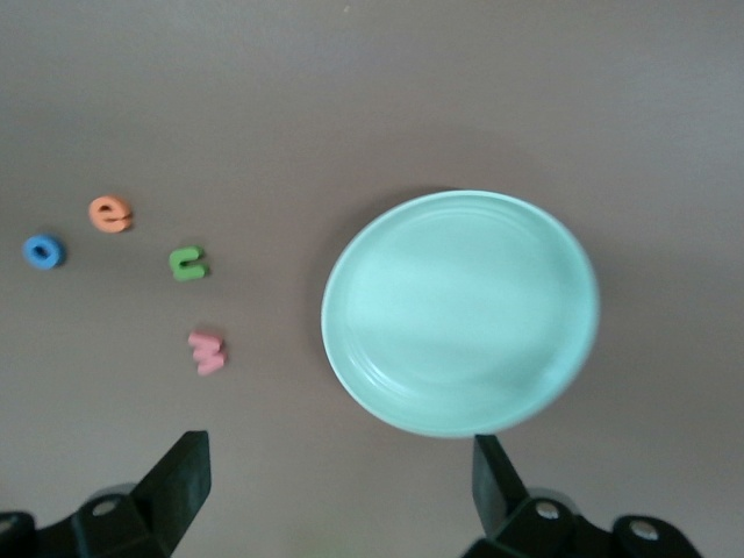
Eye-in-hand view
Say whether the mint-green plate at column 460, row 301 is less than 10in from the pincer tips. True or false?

true

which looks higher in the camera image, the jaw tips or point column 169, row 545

the jaw tips

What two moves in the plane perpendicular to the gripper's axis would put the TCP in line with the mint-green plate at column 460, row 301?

right by 3.1in, up by 0.9in

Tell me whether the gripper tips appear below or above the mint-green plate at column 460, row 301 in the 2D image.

below

